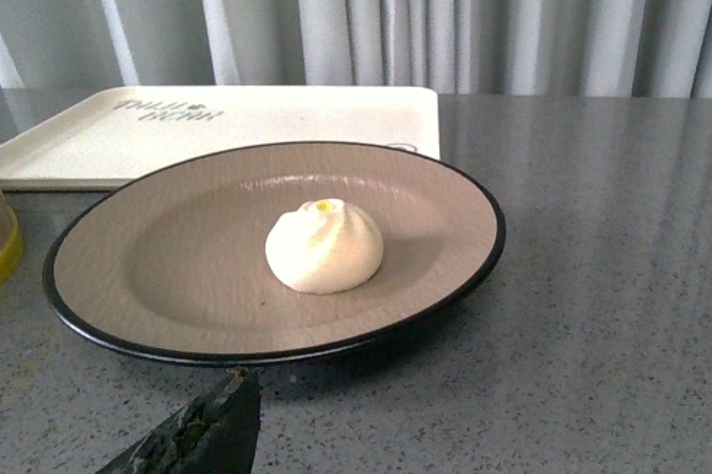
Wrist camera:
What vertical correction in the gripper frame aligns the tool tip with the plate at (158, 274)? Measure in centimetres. down by 8.6 cm
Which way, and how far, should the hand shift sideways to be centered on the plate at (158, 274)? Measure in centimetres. left by 14.9 cm
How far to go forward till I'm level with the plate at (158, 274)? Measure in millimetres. 174 mm
